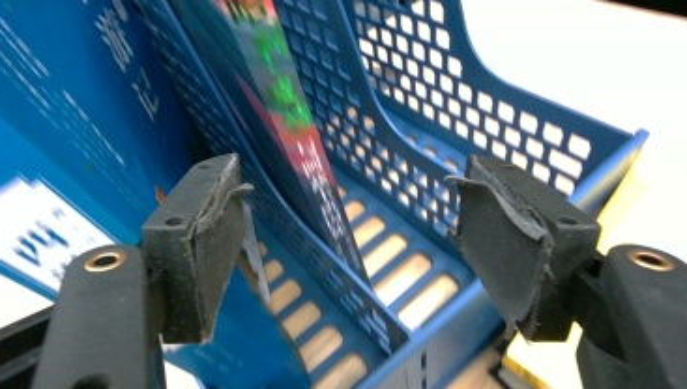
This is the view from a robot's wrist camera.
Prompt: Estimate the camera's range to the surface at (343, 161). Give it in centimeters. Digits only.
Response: 34.3

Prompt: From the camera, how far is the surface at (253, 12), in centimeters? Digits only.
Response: 12.0

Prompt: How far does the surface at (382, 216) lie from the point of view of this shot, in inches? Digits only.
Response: 12.7

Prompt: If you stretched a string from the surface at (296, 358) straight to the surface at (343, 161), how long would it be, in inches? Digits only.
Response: 6.5

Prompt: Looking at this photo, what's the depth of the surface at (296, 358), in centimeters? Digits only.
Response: 23.6

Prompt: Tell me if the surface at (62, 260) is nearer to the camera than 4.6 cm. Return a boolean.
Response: false

